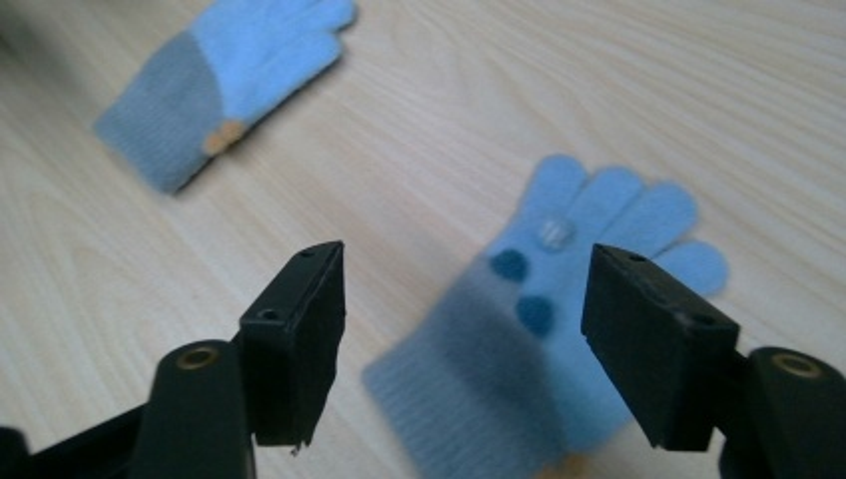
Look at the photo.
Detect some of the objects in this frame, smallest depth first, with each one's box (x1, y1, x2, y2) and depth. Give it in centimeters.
1. blue gray knit glove: [365, 156, 728, 479], 14.7 cm
2. blue gray knit glove: [94, 0, 355, 192], 20.1 cm

